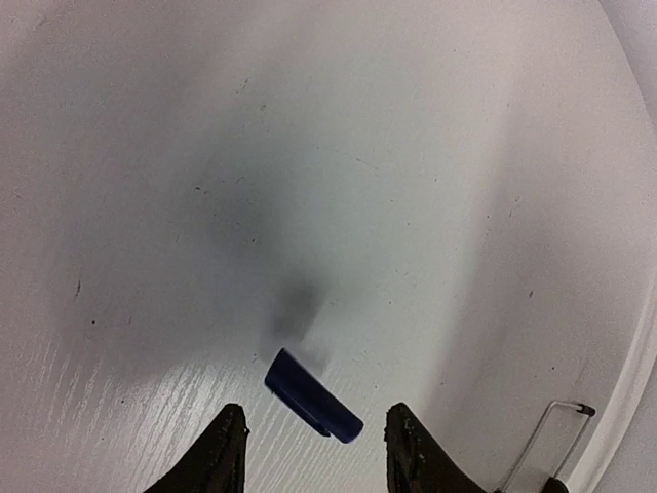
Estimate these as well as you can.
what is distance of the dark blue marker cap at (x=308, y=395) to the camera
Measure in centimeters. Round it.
11
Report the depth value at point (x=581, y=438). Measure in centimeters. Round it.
33
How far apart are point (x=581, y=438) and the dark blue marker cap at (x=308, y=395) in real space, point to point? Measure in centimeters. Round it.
47
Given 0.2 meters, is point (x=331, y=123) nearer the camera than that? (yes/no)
yes
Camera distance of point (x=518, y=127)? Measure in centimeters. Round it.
19
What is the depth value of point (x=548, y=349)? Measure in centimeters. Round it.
23
